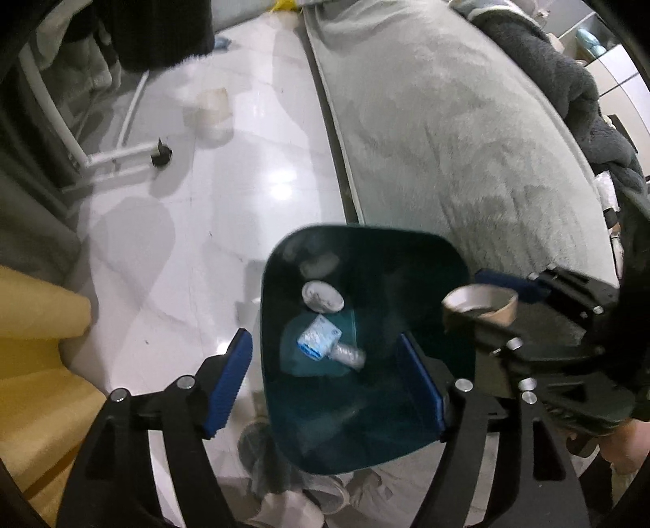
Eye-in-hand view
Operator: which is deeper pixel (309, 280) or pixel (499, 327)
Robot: Pixel (309, 280)
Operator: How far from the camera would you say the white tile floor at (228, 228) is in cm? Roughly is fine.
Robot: 46 centimeters
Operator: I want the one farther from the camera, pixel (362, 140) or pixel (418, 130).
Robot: Pixel (362, 140)
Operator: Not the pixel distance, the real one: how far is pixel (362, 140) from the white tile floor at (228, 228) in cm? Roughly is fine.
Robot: 30 centimeters
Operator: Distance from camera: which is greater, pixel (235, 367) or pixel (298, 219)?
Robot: Pixel (298, 219)
